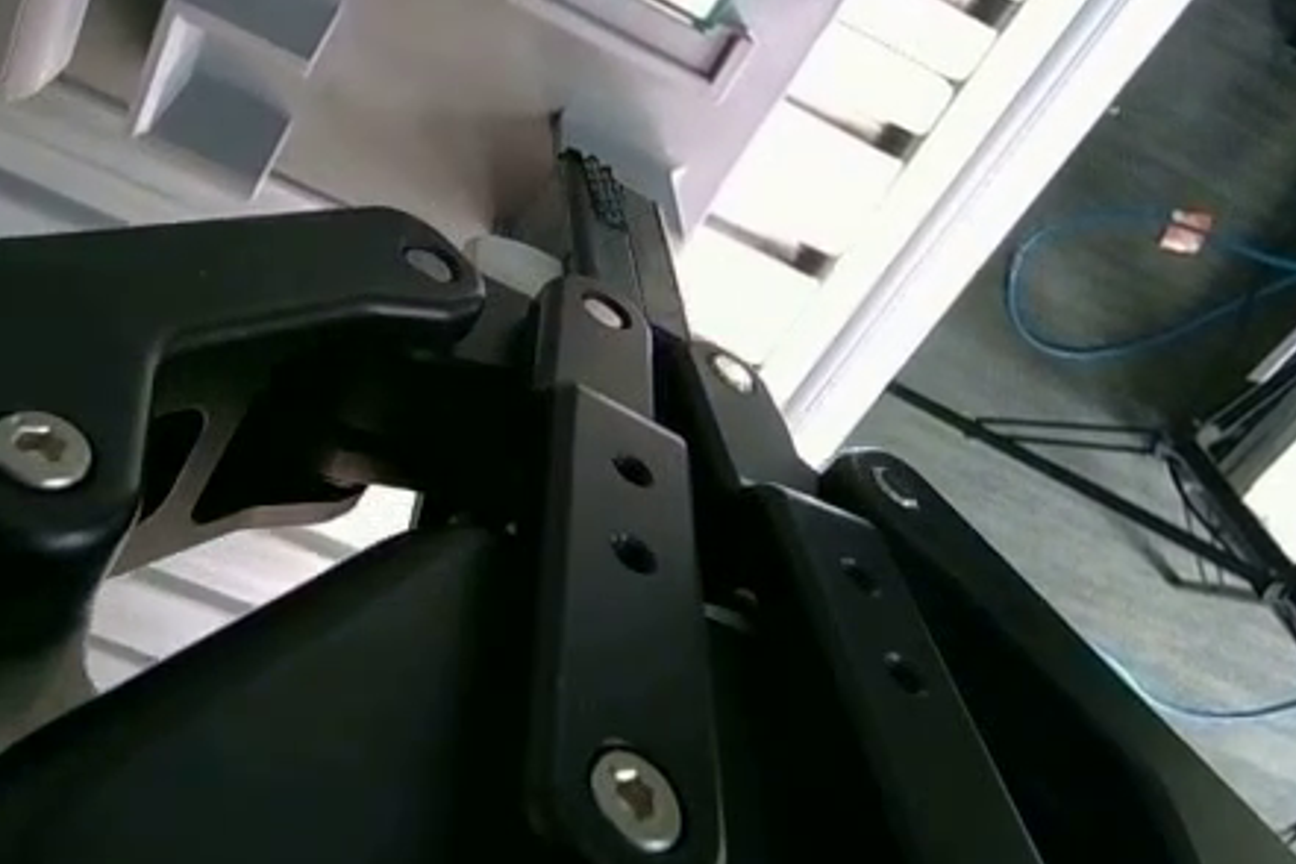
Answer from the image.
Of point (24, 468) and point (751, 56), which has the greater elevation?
It's point (24, 468).
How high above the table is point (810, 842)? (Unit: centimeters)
It's 23.0 cm up.
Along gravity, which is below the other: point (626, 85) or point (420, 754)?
It's point (626, 85).
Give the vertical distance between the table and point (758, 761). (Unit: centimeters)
It's 22.4 cm up.
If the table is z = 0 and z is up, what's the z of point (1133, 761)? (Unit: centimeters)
It's 21.5 cm up.
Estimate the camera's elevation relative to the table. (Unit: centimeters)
It's 28.1 cm up.
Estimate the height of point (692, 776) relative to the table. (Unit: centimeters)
Its height is 23.4 cm.
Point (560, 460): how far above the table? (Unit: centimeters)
It's 20.6 cm up.
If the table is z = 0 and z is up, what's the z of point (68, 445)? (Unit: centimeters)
It's 22.1 cm up.
